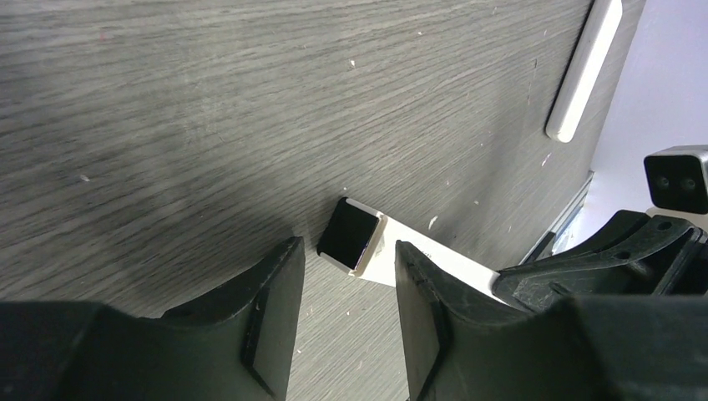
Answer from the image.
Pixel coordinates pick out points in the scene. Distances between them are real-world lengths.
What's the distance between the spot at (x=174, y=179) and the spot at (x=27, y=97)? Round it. 4 cm
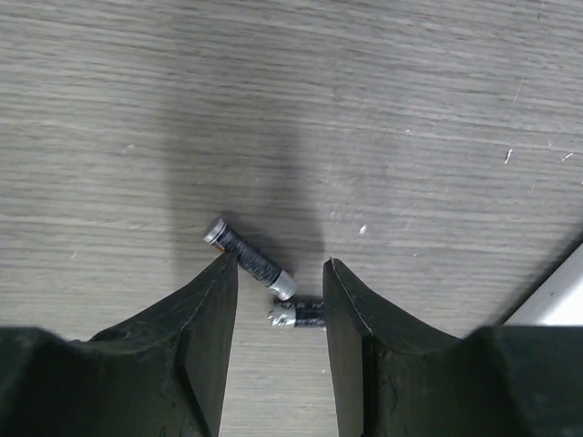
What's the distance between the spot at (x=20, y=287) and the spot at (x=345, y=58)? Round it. 15 cm
